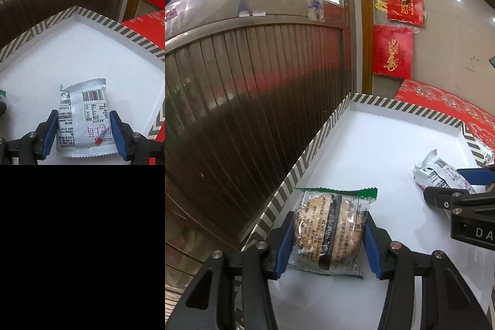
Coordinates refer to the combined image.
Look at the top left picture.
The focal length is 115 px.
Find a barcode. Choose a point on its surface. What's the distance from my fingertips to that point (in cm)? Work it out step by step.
Where the fingertips would meet: pixel (84, 117), depth ~ 12.9 cm
Barcode: pixel (92, 95), depth ~ 11.9 cm
Ahead = object depth - fingertip depth = 11.9 - 12.9 = -1.0 cm
Right of the fingertips ~ 0.8 cm
Down from the fingertips ~ -2.7 cm
Straight-line distance = sqrt(ahead**2 + right**2 + down**2) = sqrt((-1.0)**2 + 0.8**2 + (-2.7)**2) = 3.0 cm
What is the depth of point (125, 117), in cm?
13.1
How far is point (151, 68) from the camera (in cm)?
16.7
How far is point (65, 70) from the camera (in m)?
0.16
